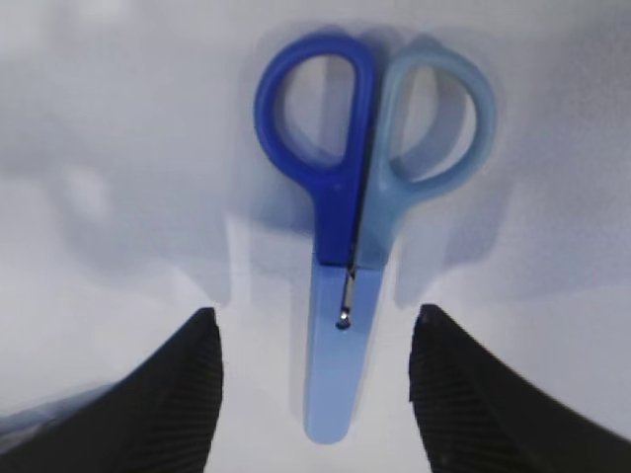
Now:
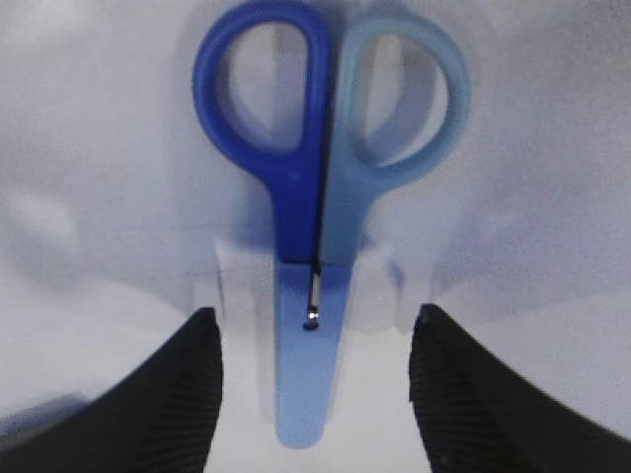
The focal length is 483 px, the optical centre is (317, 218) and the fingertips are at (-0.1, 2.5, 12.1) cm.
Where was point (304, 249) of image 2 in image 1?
[341, 253]
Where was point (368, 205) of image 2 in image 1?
[401, 216]
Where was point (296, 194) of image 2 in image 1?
[336, 204]
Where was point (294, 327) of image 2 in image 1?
[328, 325]
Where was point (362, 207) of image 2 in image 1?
[395, 218]
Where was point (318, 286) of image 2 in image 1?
[352, 288]
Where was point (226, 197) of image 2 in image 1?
[274, 202]
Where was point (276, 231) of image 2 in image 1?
[316, 236]
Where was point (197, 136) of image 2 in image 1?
[254, 151]
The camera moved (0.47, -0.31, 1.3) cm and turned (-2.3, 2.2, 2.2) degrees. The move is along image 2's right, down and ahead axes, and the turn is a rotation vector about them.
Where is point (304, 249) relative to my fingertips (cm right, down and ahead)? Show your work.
Match in image 1: (341, 253)
Lens distortion: small
Without the rotation = (341, 253) rotated by (2.3, -2.2, -2.2) degrees = (323, 233)
Disparity in x = 323 - 304 = 19 px
Pixels from centre = 323 - 317 = 6 px
Depth = (focal length * move right - pixels from centre * move ahead) / disparity = (483 * 0.47 - 6 * 1.3) / 19 = (227.01 - 7.8) / 19 = 219.21 / 19 = 11.5 cm
Right of the camera = (x - centre x) * depth / focal length = (304 - 317) * 11.5 / 483 = -0.3 cm
Down from the camera = (y - centre y) * depth / focal length = (249 - 218) * 11.5 / 483 = 0.7 cm
Offset = (right, down, depth) - fingertips = (-0.3, 0.7, 11.5) - (-0.1, 2.5, 12.1) = (-0.2, -1.8, -0.6) cm
Between the fingers? no
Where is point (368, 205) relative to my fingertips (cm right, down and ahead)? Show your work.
Match in image 1: (401, 216)
Lens distortion: small
Without the rotation = (401, 216) rotated by (2.3, -2.2, -2.2) degrees = (382, 194)
Disparity in x = 382 - 368 = 14 px
Pixels from centre = 382 - 317 = 65 px
Depth = (focal length * move right - pixels from centre * move ahead) / disparity = (483 * 0.47 - 65 * 1.3) / 14 = (227.01 - 84.5) / 14 = 142.51 / 14 = 10.2 cm
Right of the camera = (x - centre x) * depth / focal length = (368 - 317) * 10.2 / 483 = 1.1 cm
Down from the camera = (y - centre y) * depth / focal length = (205 - 218) * 10.2 / 483 = -0.3 cm
Offset = (right, down, depth) - fingertips = (1.1, -0.3, 10.2) - (-0.1, 2.5, 12.1) = (1.2, -2.8, -1.9) cm
Between the fingers? no
